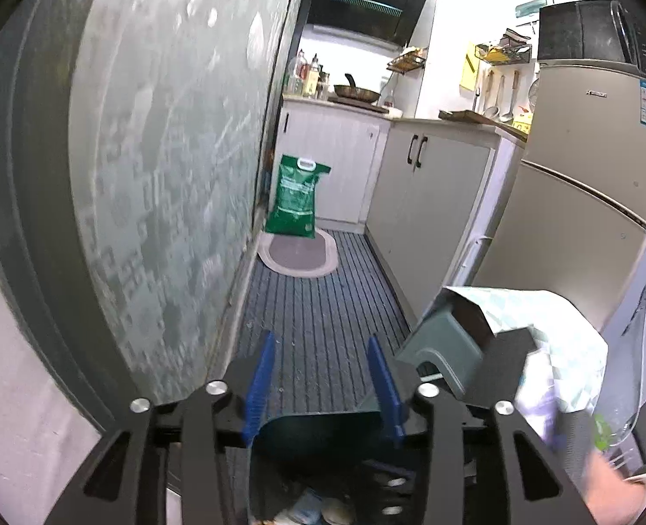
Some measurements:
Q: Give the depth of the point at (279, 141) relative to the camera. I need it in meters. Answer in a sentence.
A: Along the camera's viewing axis, the point at (279, 141) is 1.293 m out.
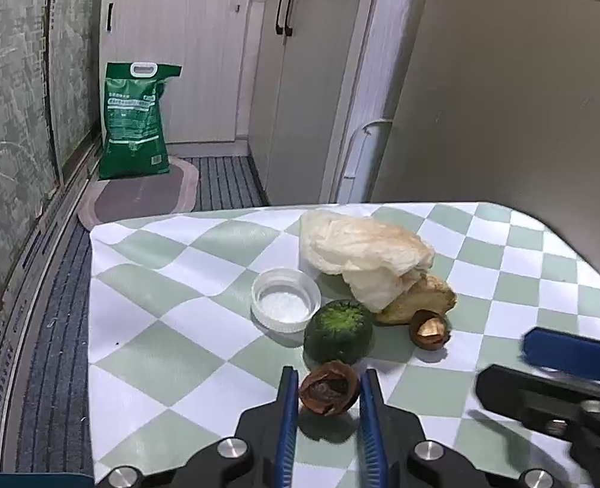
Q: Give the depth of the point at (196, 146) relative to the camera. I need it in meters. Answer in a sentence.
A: Along the camera's viewing axis, the point at (196, 146) is 1.373 m out.
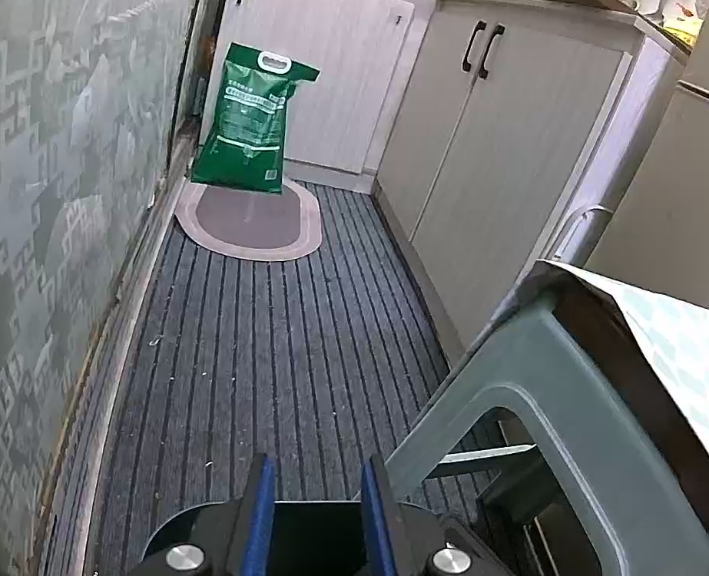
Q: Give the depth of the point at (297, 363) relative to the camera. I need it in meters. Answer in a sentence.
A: Along the camera's viewing axis, the point at (297, 363) is 0.807 m out.
